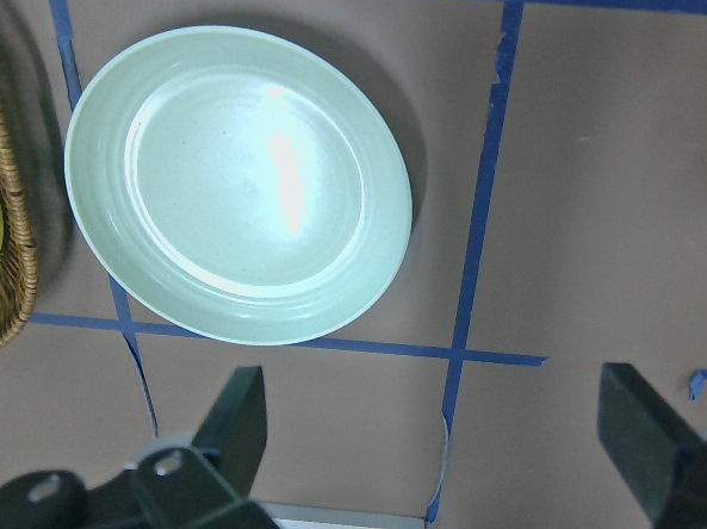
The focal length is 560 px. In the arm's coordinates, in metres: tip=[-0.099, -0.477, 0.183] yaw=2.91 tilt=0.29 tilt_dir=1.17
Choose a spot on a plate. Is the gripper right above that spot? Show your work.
Plate: at (236, 178)
Spot straight below the gripper: (432, 157)
Error right in the picture: about -0.115 m
Error up in the picture: about -0.011 m
Picture right, in the arm's axes = (cos(yaw), sin(yaw)) = (cos(2.91), sin(2.91)) = (-0.973, 0.230)
Picture up, in the arm's axes = (-sin(yaw), cos(yaw)) = (-0.230, -0.973)
Move = error right * picture right + error up * picture up = -0.115 * (-0.973, 0.230) + (-0.011) * (-0.230, -0.973) = (0.114, -0.016) m
Target = tip + move = (-0.099, -0.477) + (0.114, -0.016) = (0.015, -0.493) m
Distance to move = sqrt(0.114^2 + (-0.016)^2) = 0.115 m
Lined up (within 0.02 m)? 0.115 >= 0.02, so no
